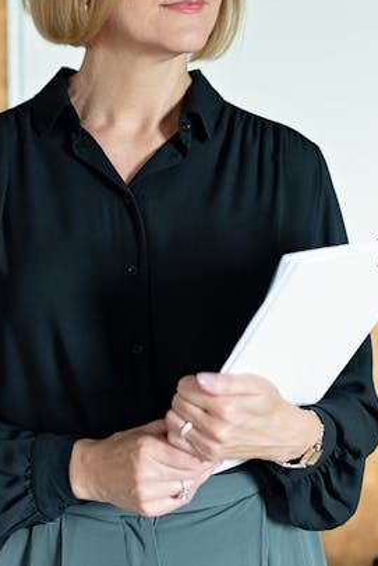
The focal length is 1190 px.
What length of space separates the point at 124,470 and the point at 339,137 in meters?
2.03

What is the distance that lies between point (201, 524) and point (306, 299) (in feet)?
0.98

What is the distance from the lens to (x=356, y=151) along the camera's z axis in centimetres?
304

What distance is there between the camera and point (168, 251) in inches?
49.1

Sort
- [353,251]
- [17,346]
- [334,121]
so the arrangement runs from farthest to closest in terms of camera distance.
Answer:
[334,121] → [17,346] → [353,251]

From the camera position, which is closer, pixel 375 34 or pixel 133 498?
pixel 133 498

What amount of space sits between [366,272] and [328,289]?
45mm

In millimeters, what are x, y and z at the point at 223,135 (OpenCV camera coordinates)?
(38, -161, 1296)

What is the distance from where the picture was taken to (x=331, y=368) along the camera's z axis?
1.21 meters

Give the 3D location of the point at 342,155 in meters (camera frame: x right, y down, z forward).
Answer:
(0.39, -0.33, 3.03)

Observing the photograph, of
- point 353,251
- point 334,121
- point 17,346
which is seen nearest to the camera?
point 353,251

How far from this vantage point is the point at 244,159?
1282 millimetres

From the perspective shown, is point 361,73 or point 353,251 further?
point 361,73

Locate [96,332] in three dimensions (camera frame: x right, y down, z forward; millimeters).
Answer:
(-95, 51, 1235)

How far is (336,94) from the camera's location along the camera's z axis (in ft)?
9.84

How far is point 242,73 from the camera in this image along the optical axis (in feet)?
9.52

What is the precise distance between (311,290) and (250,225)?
0.77 ft

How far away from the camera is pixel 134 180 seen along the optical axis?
1254mm

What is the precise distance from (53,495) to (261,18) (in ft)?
6.44

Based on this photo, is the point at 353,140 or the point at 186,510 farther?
the point at 353,140

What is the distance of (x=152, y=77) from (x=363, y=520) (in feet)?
7.07

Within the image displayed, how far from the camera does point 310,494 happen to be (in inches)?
48.8

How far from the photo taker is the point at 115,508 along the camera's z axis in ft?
4.00
